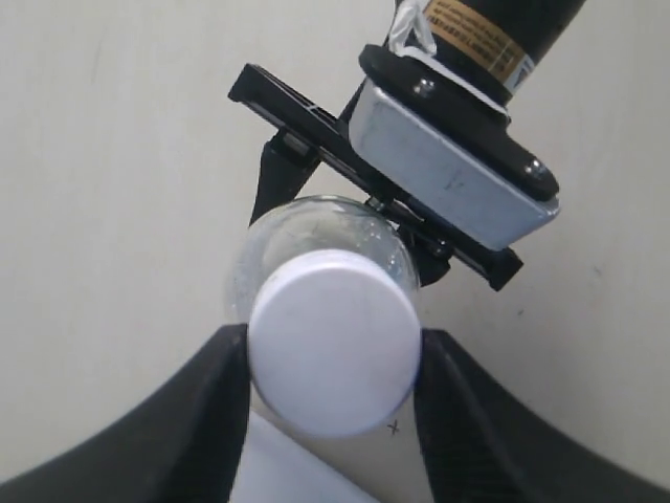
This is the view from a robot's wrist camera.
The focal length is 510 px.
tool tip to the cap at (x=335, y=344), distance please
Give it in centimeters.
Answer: 1.2
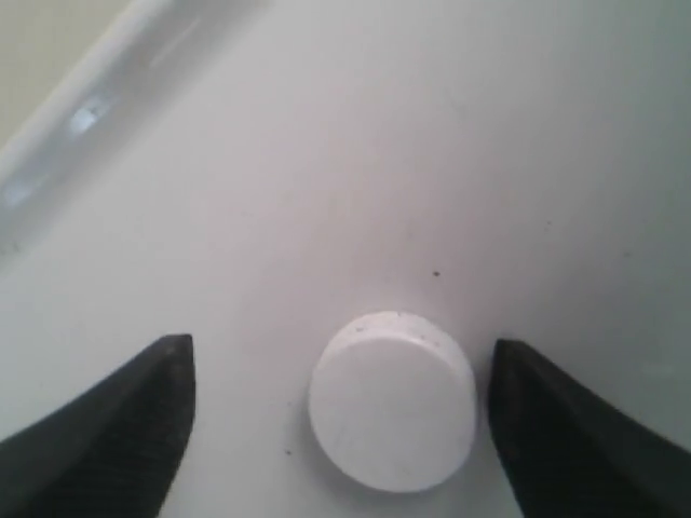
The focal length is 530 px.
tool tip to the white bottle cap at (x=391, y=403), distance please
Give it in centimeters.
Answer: 1.5
